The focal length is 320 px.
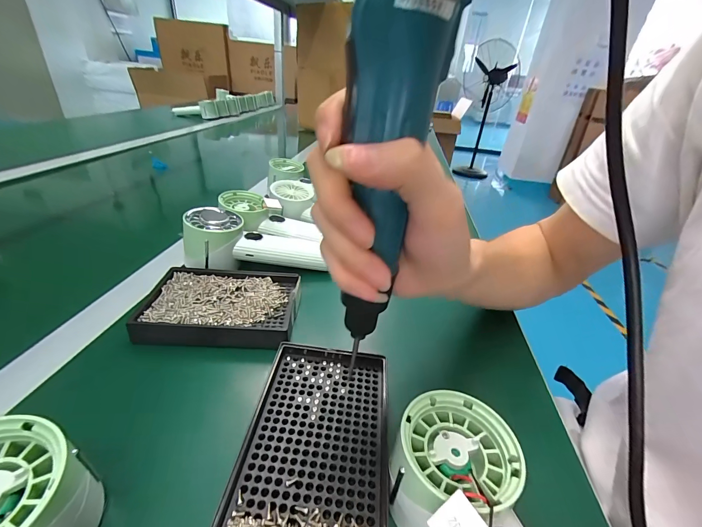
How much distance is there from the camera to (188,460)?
0.687ft

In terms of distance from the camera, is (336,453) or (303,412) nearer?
(336,453)

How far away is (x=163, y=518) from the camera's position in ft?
0.592

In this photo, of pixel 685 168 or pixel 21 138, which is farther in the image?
pixel 21 138

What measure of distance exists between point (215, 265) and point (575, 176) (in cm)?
37.1

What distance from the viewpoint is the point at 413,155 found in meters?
0.131

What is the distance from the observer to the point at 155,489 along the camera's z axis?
19.2 centimetres

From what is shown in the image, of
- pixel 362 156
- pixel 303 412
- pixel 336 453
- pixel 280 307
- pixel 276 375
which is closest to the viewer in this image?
pixel 362 156

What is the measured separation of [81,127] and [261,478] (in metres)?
1.821

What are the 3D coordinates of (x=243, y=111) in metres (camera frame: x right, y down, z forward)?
(-0.492, -0.696, 1.446)

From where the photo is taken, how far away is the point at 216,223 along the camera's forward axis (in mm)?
353

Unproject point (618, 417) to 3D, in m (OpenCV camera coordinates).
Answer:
(0.255, 0.147, 0.301)

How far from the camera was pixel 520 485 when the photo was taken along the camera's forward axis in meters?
0.154

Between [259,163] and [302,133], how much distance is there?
601 millimetres

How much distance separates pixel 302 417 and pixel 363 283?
0.117 m

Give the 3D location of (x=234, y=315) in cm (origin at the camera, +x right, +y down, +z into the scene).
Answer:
(-11.0, 4.9, 29.8)

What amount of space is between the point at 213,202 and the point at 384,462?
65.49 inches

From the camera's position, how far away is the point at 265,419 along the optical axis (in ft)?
0.712

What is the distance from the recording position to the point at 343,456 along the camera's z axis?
0.661 feet

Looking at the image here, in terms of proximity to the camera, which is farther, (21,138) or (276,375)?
(21,138)

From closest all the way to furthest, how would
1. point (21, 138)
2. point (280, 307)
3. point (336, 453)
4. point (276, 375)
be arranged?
point (336, 453) < point (276, 375) < point (280, 307) < point (21, 138)

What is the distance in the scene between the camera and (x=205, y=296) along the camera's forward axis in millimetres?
317

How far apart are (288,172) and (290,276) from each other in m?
0.283
